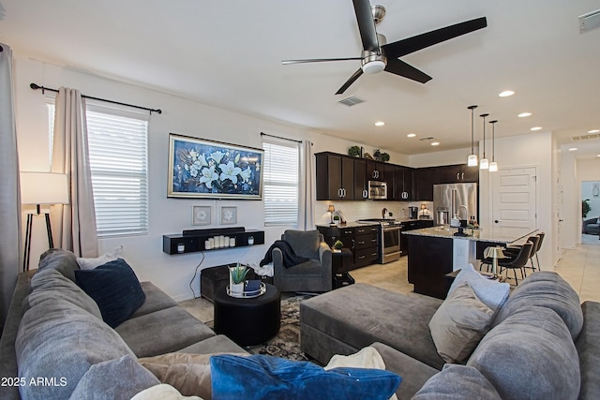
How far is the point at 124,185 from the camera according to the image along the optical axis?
3477 millimetres

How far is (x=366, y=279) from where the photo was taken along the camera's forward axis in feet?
16.1

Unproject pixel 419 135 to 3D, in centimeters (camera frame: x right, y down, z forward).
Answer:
(256, -138, 596)

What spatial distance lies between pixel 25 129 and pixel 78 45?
1069mm

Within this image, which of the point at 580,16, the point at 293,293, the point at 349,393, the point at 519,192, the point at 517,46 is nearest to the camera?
the point at 349,393

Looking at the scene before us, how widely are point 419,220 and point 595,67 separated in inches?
194

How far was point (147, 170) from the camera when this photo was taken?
3631 mm

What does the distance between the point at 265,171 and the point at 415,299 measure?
3.29 m

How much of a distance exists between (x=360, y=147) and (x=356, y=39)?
14.0 feet

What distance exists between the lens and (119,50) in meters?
2.65

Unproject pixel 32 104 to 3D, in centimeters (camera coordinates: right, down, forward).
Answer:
(-276, -99, 288)

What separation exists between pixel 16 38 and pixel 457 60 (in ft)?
13.6

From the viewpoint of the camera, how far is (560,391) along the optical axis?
30.7 inches

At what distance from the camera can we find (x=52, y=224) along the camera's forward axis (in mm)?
2932

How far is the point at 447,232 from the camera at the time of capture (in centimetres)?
422

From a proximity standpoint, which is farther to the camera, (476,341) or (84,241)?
(84,241)

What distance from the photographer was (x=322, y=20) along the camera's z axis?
219 centimetres

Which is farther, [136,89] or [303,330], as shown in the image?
[136,89]

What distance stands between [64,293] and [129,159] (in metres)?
2.55

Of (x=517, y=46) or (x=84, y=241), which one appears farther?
(x=84, y=241)

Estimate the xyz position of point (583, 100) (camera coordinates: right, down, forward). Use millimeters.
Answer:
(3937, -1380, 3871)

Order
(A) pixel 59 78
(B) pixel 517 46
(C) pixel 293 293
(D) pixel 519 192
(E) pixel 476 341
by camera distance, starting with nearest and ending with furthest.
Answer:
(E) pixel 476 341 → (B) pixel 517 46 → (A) pixel 59 78 → (C) pixel 293 293 → (D) pixel 519 192

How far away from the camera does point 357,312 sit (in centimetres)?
213
